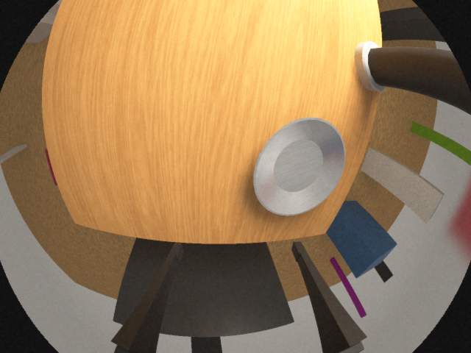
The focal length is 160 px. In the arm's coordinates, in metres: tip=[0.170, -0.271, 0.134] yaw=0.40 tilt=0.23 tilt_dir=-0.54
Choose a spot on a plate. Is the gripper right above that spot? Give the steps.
Plate: at (299, 166)
Where the gripper would land: (225, 182)
Gap right in the image: about 0.108 m
Gap up in the image: about 0.019 m
Image right, in the arm's axes = (cos(yaw), sin(yaw)) = (cos(0.40), sin(0.40)) = (0.921, 0.389)
Image up, in the arm's axes = (-sin(yaw), cos(yaw)) = (-0.389, 0.921)
Move = gap right * image right + gap up * image up = 0.108 * (0.921, 0.389) + 0.019 * (-0.389, 0.921) = (0.092, 0.060) m
New position = tip + move = (0.170, -0.271) + (0.092, 0.060) = (0.262, -0.211) m
Length of the move = sqrt(0.092^2 + 0.060^2) = 0.110 m
Lined up (within 0.02 m)? 0.110 >= 0.02, so no
